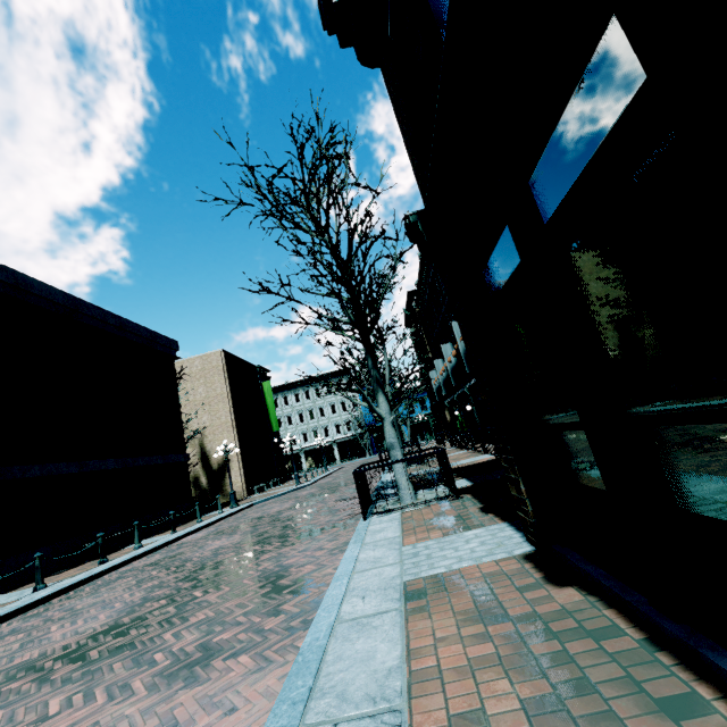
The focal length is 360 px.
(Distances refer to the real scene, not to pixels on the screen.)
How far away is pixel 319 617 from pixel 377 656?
3.45 ft

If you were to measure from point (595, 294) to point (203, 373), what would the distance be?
3065cm

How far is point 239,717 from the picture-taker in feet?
8.46

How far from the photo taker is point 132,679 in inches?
139

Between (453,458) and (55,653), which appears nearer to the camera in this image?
(55,653)

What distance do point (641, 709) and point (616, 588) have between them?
1015mm

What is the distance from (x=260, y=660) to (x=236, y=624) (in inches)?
45.9

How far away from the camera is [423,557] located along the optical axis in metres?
4.50

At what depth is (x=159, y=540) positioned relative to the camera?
13375mm

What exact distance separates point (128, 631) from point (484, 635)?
16.3 ft

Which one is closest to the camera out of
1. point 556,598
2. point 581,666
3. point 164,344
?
point 581,666

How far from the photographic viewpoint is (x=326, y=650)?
9.52 ft

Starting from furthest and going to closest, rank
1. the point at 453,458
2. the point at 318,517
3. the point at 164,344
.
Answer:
1. the point at 164,344
2. the point at 453,458
3. the point at 318,517

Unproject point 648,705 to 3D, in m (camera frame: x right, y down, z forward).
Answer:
(1.36, 1.64, 1.74)

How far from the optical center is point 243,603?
4.88 meters

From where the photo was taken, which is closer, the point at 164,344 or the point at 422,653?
the point at 422,653

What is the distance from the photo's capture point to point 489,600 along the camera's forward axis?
3.11 m

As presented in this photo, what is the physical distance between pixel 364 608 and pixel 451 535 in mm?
2013

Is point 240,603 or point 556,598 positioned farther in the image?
point 240,603

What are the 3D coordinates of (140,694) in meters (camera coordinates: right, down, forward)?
(-1.98, 2.94, 3.22)

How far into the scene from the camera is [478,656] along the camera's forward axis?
2418 mm

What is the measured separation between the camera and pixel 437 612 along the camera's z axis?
3109mm

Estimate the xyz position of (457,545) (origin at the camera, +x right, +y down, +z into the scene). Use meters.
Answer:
(1.19, 2.31, 4.60)
